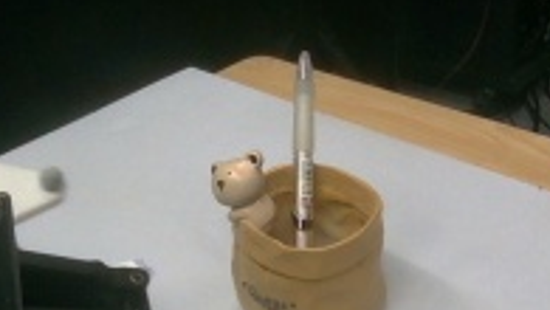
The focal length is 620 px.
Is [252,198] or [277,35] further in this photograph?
[277,35]

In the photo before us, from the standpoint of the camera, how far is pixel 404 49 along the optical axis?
164.5 cm

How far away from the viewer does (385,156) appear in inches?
19.04

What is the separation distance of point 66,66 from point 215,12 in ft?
1.35

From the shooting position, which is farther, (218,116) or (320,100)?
(320,100)

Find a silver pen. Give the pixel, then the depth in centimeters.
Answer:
(300, 136), 32.5 centimeters

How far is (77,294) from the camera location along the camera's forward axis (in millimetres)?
215

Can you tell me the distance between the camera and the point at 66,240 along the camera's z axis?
43.4cm

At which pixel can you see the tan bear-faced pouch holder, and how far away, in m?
[308,271], 0.288 m

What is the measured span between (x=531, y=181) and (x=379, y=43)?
1.23 meters

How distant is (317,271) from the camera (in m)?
0.29

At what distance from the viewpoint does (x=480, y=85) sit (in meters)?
1.66

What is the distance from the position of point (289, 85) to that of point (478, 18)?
102.9cm

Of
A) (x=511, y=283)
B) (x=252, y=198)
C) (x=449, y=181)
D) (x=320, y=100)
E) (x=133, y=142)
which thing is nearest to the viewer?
(x=252, y=198)

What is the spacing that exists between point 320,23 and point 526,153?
1245mm

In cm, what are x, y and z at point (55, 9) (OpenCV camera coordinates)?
(-37.3, -24.5, 102.9)

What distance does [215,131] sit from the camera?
0.55m

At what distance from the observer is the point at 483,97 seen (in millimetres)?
1710

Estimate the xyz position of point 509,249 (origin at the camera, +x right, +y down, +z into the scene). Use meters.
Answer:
(0.141, 0.058, 0.377)
